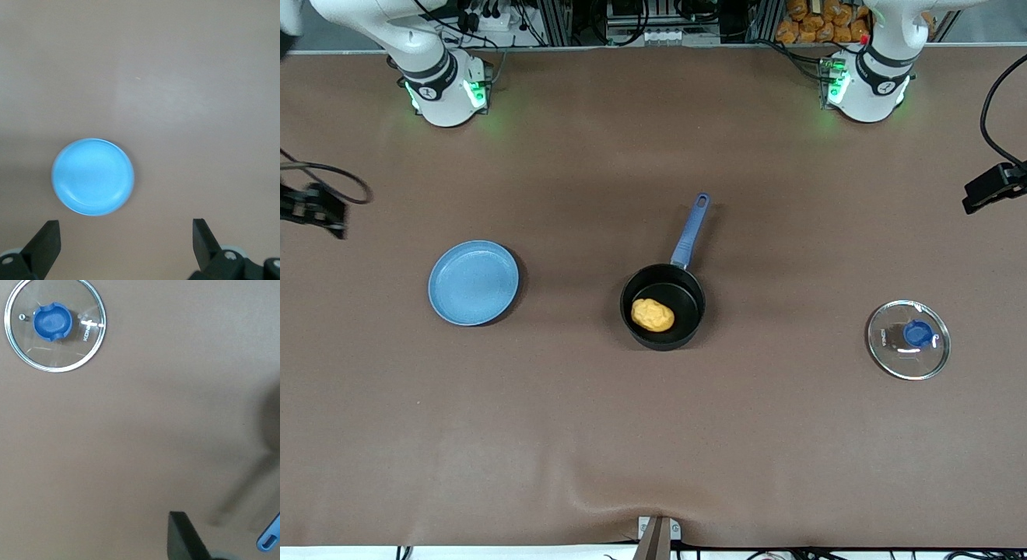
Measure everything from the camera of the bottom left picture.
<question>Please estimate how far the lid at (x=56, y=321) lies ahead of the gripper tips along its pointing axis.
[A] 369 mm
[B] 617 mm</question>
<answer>A</answer>
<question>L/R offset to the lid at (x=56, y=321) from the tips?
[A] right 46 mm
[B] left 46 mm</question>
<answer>B</answer>
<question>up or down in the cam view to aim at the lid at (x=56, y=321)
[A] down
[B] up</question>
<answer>B</answer>
